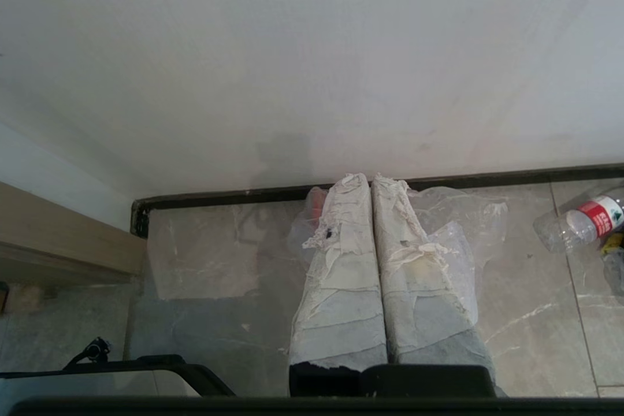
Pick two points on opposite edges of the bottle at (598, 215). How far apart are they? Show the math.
Real span ≈ 6.2 cm
Edge pixels: (592, 199), (606, 233)
Span in the image = √((606 − 592)² + (233 − 199)²) = 37 px
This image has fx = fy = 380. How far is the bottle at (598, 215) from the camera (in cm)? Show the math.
Depth = focal length × real span / span in the image = 380 × 6.2 / 37 = 63.7 cm
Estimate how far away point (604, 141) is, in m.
0.587
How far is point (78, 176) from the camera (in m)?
0.591
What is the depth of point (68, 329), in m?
0.684
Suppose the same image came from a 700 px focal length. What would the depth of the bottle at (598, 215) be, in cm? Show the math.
Depth = focal length × real span / span in the image = 700 × 6.2 / 37 = 117.3 cm
